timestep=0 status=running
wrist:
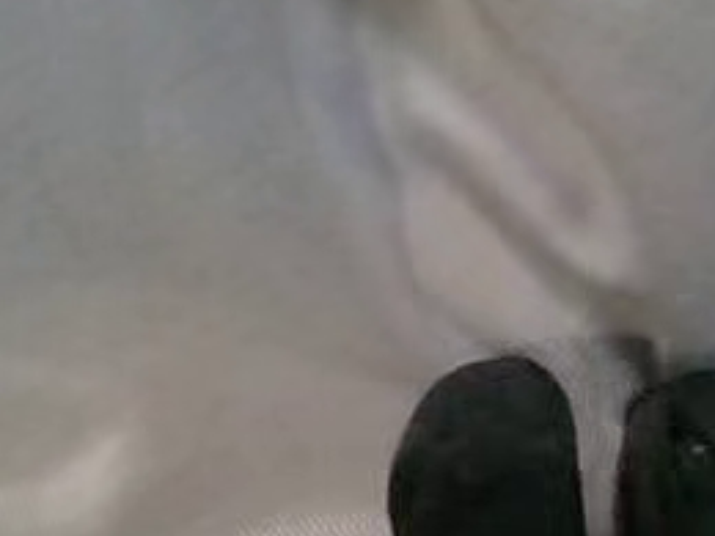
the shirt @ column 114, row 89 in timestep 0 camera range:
4 inches
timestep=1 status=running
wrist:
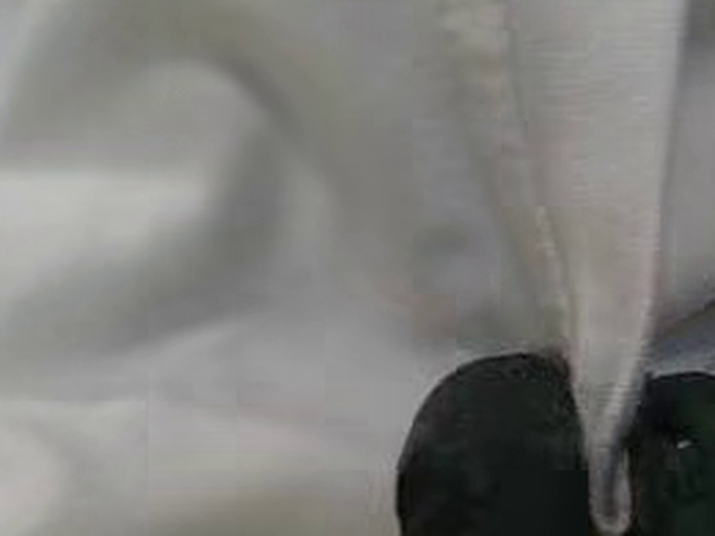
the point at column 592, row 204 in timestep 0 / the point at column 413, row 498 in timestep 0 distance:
1 inch
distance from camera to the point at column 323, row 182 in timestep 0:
4 inches
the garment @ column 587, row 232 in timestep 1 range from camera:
3 inches
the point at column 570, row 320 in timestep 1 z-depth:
3 inches
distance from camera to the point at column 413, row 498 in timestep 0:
3 inches
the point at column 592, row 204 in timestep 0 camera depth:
4 inches
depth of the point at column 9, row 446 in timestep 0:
4 inches
